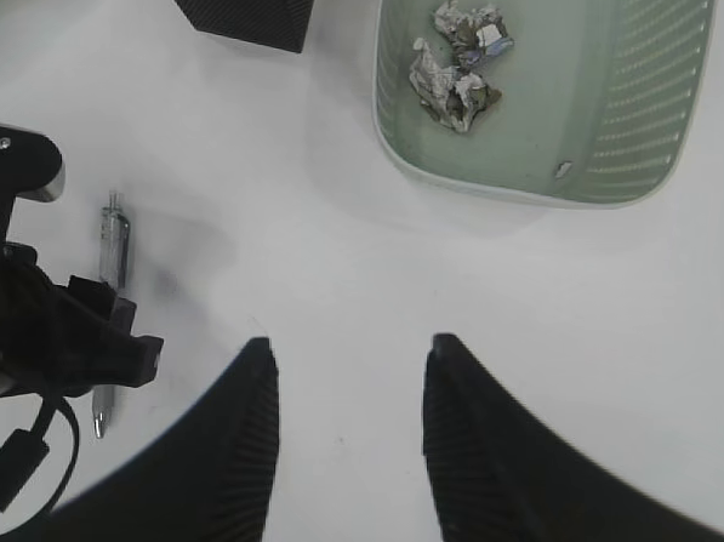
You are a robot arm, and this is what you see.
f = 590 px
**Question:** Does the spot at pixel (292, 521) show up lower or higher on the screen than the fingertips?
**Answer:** lower

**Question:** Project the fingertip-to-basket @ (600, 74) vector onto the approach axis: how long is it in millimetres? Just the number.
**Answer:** 272

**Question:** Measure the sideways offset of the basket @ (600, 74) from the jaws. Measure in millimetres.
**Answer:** right: 161

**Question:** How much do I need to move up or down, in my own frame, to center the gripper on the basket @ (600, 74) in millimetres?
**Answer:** up: 6

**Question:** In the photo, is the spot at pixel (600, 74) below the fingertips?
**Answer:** no

